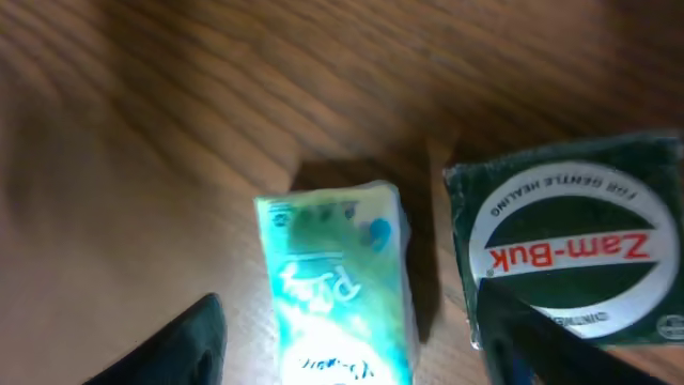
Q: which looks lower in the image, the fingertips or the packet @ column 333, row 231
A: The fingertips
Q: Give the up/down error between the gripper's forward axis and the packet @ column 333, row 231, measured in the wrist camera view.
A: 0.9 centimetres up
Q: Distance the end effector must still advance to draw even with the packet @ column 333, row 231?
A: Approximately 3.1 centimetres
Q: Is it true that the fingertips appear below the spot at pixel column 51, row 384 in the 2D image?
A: No
